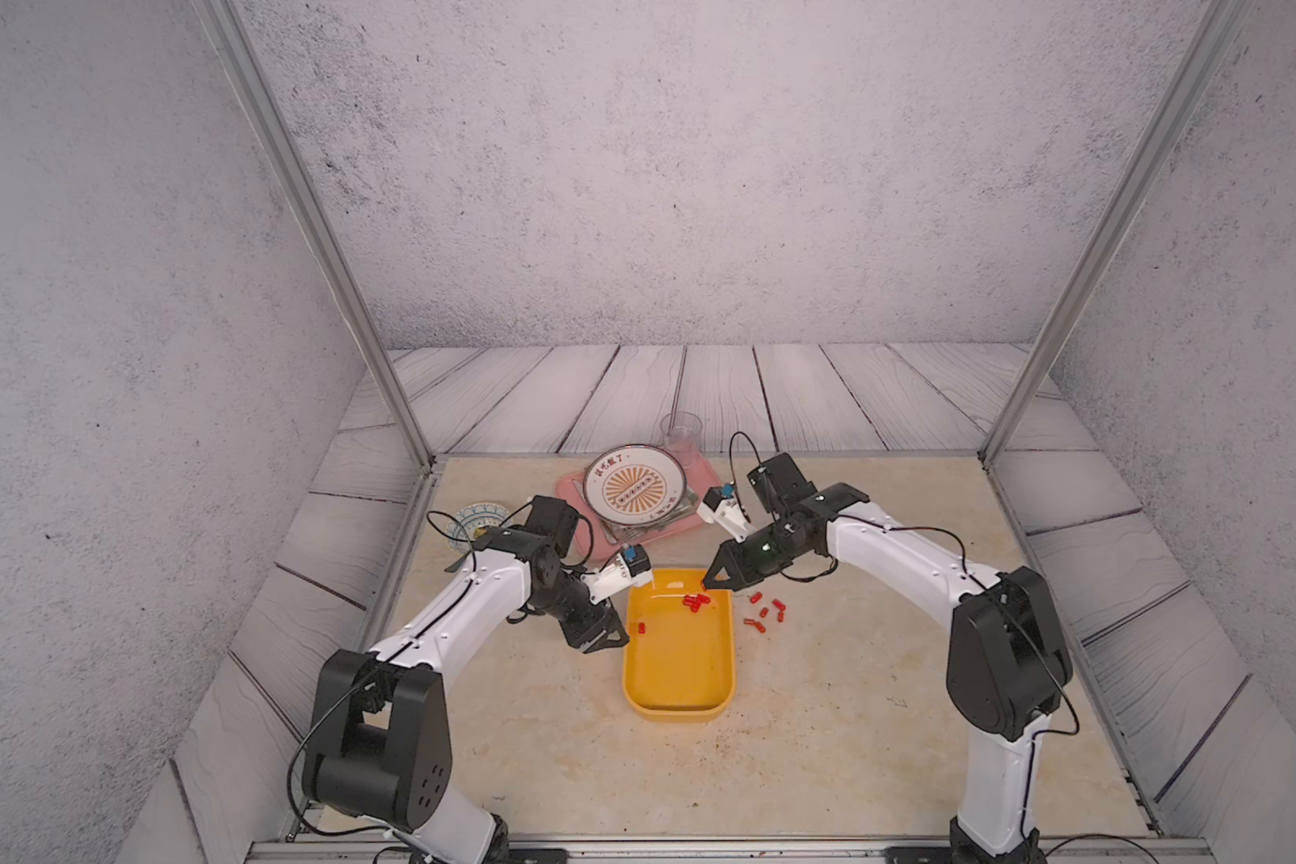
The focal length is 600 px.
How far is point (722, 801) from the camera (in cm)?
81.7
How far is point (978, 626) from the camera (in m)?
0.50
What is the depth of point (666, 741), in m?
0.86
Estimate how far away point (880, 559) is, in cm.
60.8
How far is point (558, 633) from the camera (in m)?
0.77
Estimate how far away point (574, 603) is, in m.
0.75
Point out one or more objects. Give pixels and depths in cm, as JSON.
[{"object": "white plate orange sunburst pattern", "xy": [636, 485], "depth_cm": 116.3}, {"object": "clear plastic cup", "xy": [681, 431], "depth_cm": 122.1}]
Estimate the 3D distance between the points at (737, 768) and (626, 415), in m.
0.68
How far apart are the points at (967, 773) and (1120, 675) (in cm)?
48.8
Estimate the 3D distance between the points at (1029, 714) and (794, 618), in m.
0.48
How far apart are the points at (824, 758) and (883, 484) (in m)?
0.56
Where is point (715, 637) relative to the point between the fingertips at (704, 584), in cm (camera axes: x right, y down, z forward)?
2.2, 9.5, 7.7
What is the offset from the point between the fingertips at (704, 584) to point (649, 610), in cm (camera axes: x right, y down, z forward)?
-8.7, 5.9, 12.0
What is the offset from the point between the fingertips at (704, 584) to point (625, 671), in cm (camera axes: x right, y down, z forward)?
-11.6, 12.3, -1.4
